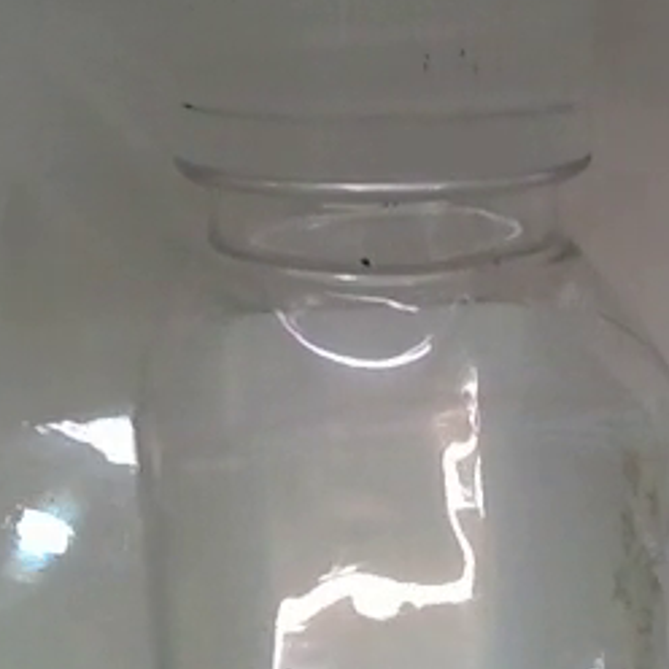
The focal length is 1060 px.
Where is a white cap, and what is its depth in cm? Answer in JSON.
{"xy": [333, 71], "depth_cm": 13.7}
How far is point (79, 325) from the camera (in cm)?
14.2
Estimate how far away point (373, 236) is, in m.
0.143
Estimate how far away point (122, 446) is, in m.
0.148
